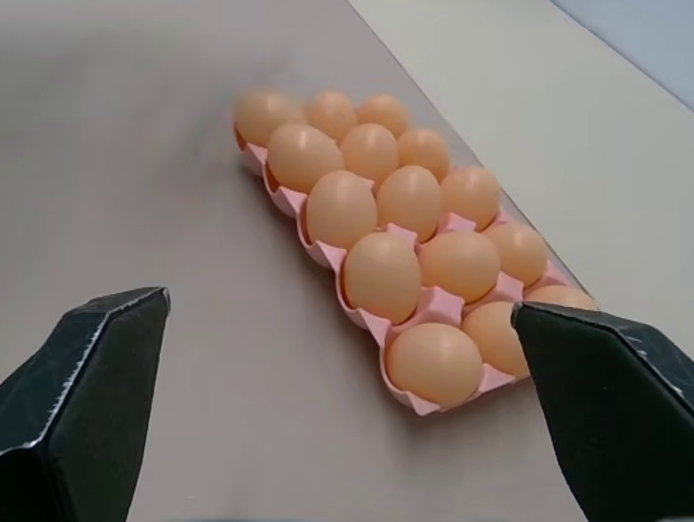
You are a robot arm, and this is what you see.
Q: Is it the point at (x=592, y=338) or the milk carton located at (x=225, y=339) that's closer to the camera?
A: No milk carton in view, so I can't say.
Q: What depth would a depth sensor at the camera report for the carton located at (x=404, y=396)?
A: 25.1 cm
